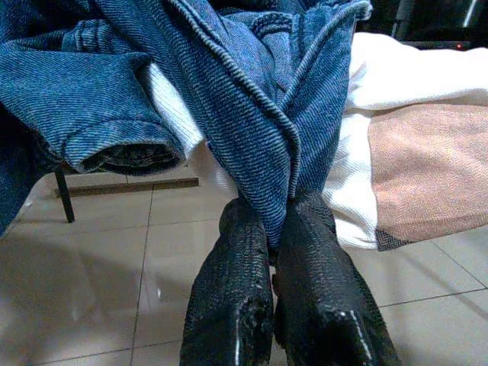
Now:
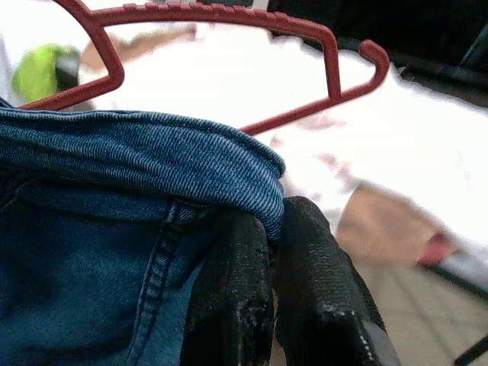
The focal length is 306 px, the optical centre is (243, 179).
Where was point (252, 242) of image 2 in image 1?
on the gripper
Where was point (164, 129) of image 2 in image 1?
moved
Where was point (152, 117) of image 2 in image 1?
moved
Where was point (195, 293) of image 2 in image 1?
on the gripper
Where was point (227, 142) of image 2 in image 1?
moved
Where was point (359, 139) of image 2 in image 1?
hidden
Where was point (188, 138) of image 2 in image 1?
moved
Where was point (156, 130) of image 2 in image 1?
moved
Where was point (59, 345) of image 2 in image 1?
out of view
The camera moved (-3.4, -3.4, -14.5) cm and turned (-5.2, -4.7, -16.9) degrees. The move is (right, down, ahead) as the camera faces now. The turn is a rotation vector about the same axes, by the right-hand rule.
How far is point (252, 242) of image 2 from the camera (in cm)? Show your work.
In image 1: it moves with the camera, so can't triangulate
Depth by eye ≈ 7.2 cm
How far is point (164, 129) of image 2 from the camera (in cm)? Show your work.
In image 1: it moved, so can't triangulate
Depth by eye ≈ 8.8 cm
